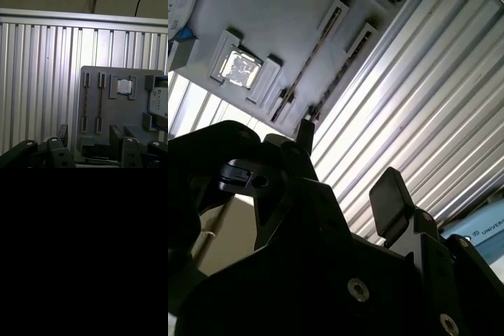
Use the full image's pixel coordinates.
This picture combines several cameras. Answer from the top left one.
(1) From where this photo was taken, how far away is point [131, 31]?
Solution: 13.7 in
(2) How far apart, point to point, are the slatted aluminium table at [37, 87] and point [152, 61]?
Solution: 11.6 in
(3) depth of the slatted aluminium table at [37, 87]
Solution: 13.5 in
